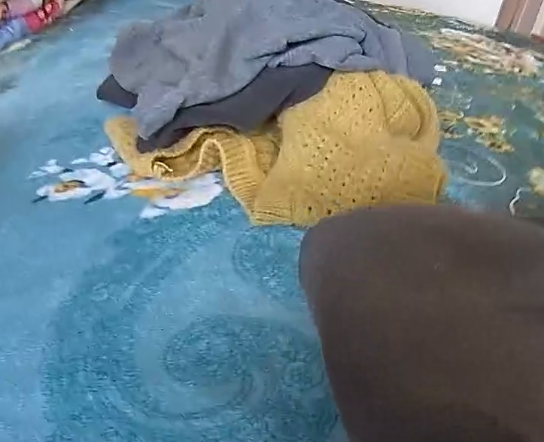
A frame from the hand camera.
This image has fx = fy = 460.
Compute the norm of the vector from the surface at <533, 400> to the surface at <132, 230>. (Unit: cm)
I get 26.7 cm.
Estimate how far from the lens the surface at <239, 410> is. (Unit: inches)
Approximately 7.5 in.
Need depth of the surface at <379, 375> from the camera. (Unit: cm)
Maybe 14.3 cm.
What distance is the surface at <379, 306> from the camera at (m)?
Depth: 0.161 m.
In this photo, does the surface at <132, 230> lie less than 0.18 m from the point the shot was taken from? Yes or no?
no
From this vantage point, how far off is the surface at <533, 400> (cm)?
The camera is 12.1 cm from the surface at <533, 400>.
